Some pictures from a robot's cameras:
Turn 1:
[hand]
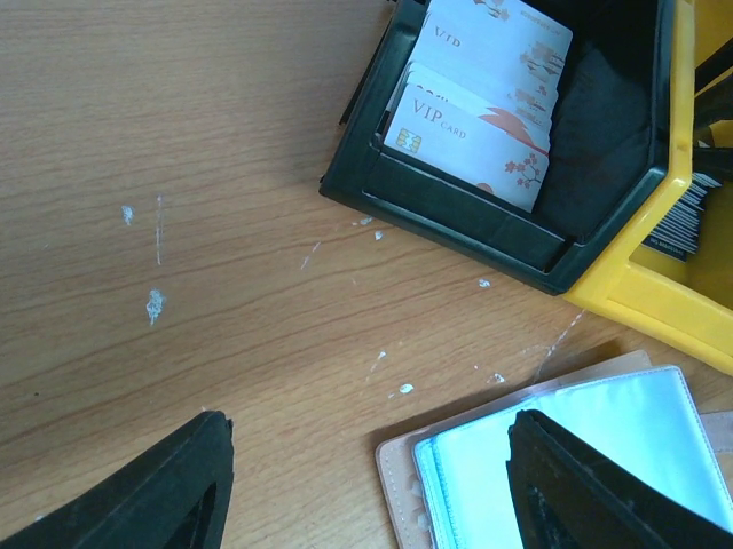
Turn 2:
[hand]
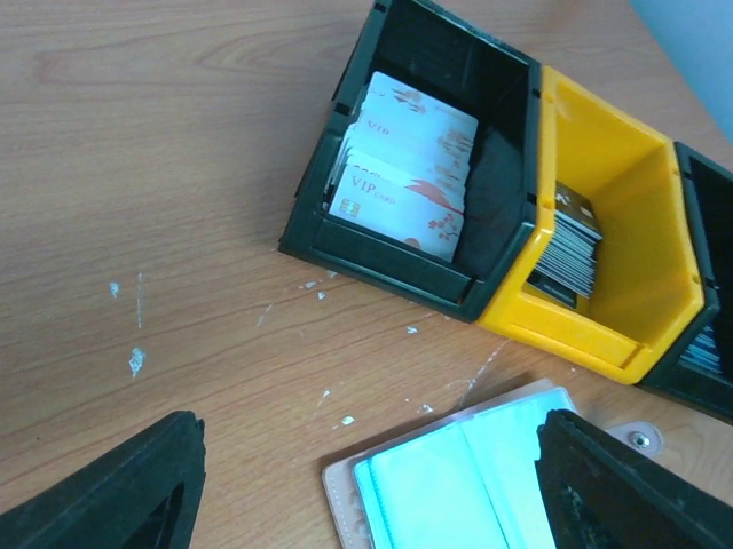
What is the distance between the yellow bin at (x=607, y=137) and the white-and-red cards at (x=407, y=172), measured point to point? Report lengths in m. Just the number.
0.157
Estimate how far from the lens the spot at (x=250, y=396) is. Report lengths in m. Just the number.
0.224
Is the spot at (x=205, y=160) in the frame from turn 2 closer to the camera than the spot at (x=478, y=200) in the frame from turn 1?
No.
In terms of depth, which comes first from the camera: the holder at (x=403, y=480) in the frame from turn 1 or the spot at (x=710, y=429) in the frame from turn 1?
holder at (x=403, y=480) in the frame from turn 1
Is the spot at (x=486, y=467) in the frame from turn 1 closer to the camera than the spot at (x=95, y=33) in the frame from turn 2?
Yes.
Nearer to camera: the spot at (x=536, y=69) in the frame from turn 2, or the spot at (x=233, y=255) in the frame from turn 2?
spot at (x=233, y=255) in the frame from turn 2
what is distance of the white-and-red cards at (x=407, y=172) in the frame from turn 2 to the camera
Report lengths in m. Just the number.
0.296
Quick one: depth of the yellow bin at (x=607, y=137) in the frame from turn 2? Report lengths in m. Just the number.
0.326
